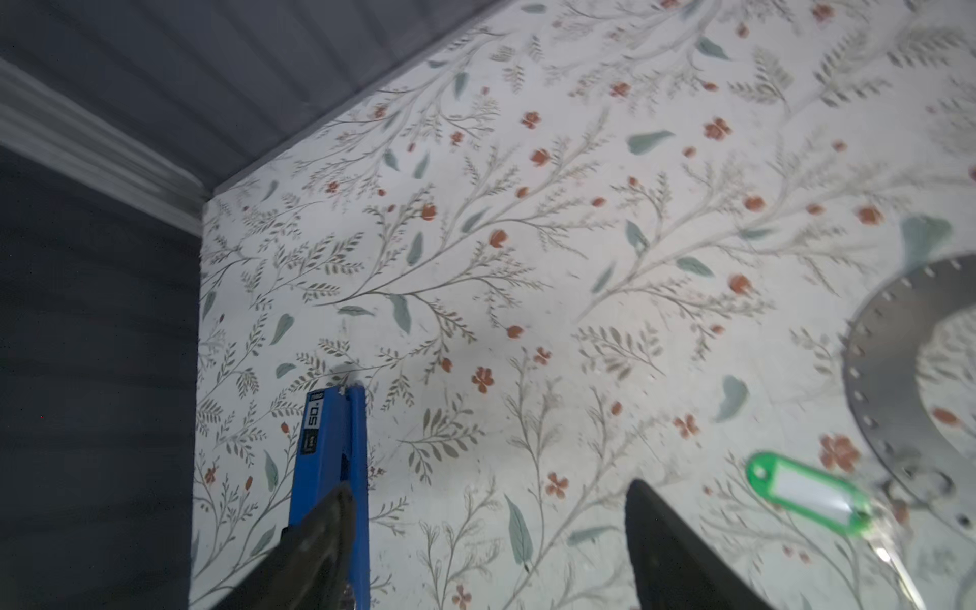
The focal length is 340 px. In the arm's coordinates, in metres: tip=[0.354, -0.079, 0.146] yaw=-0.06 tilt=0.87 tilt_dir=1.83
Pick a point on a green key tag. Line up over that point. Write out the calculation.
Green key tag: pixel (788, 484)
Where the gripper would land: (560, 467)
Gap right in the picture ≈ 0.117 m
Gap up in the picture ≈ -0.006 m
Picture right, in the arm's axes = (cos(yaw), sin(yaw)) = (cos(-0.06), sin(-0.06)) = (0.998, -0.060)
Picture up, in the arm's axes = (-sin(yaw), cos(yaw)) = (0.060, 0.998)
Move = gap right × picture right + gap up × picture up = 0.117 × (0.998, -0.060) + (-0.006) × (0.060, 0.998) = (0.116, -0.013) m
New position = tip + move = (0.354, -0.079) + (0.116, -0.013) = (0.470, -0.092) m
Length of the move = √(0.116² + (-0.013)²) = 0.117 m
Lined up to begin with (within 0.02 m)? 0.117 ≥ 0.02, so no
